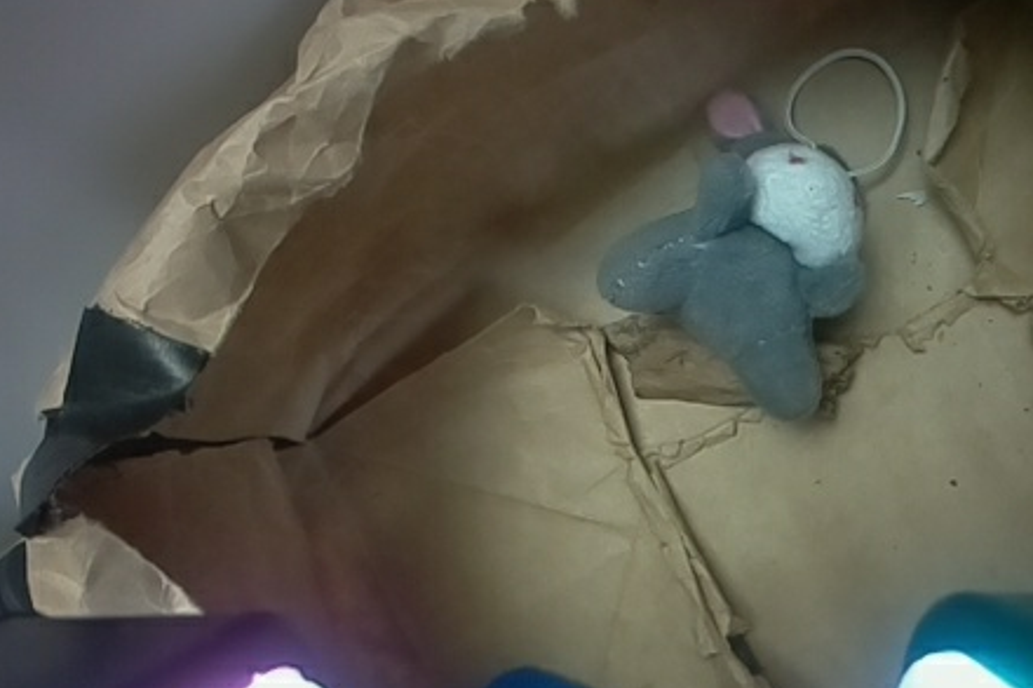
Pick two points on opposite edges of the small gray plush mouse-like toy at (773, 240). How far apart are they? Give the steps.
Physical span ≈ 4.9 cm
Endpoints: (702, 344), (830, 159)
Apparent span = √((830 − 702)² + (344 − 159)²) = 225 px
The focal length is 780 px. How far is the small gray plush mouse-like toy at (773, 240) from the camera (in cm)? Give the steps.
Depth = focal length × physical span / apparent span = 780 × 4.9 / 225 = 17.0 cm
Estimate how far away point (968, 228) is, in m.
0.188
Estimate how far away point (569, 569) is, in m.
0.214
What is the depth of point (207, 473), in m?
0.171
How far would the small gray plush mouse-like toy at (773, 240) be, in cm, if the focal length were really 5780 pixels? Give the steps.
Depth = focal length × physical span / apparent span = 5780 × 4.9 / 225 = 125.9 cm
